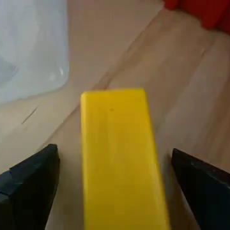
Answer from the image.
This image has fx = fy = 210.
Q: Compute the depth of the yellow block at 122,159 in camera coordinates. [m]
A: 0.080 metres or so.
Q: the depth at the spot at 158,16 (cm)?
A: Around 15.9 centimetres.
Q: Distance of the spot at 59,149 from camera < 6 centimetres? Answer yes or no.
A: No
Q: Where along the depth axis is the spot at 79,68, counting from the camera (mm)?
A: The camera is 133 millimetres from the spot at 79,68.
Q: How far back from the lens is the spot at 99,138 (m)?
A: I'd say 0.082 metres.
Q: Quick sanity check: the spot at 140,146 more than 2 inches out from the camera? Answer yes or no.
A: Yes
